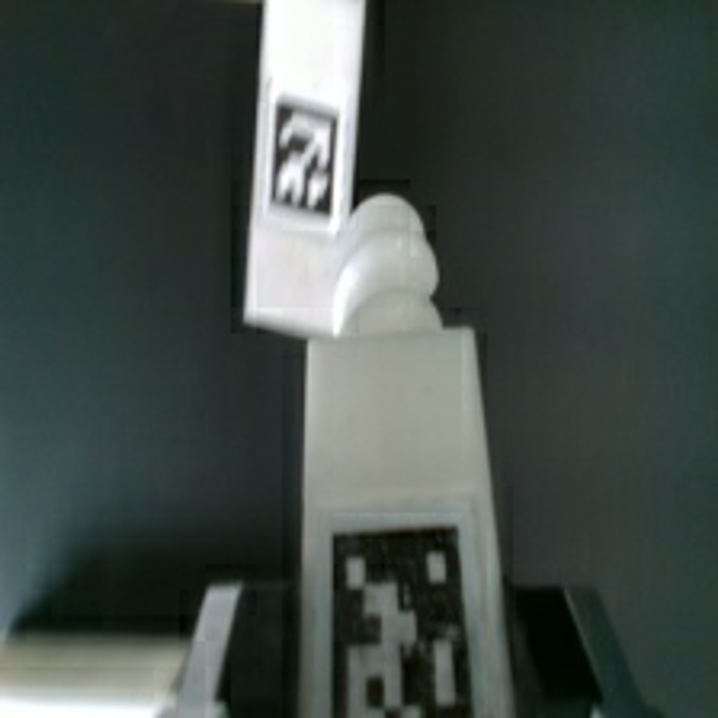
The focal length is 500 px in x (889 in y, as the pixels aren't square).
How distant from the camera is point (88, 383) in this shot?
0.19 meters

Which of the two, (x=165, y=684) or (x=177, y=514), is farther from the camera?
(x=177, y=514)

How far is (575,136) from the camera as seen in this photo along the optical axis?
192mm

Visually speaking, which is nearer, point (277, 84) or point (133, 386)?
point (277, 84)

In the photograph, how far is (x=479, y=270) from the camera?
19.1 cm

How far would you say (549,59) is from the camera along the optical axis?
7.52 inches

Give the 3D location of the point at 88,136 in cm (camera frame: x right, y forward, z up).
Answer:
(-10.0, 18.4, 4.4)

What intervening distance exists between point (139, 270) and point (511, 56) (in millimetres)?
145

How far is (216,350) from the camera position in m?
0.19

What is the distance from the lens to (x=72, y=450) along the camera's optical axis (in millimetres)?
186

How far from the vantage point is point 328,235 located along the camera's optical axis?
15.9cm

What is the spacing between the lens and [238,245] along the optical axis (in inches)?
7.37

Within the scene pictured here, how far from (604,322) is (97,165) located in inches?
7.52

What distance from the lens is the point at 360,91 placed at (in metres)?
0.19

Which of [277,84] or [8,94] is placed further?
[8,94]

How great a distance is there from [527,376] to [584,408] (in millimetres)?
23

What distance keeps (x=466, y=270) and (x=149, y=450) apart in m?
0.12

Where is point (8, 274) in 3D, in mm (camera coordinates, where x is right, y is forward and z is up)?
(-129, 184, 16)

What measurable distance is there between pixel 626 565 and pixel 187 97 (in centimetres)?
19.3

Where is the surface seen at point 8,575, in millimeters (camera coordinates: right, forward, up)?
(-130, 185, -46)
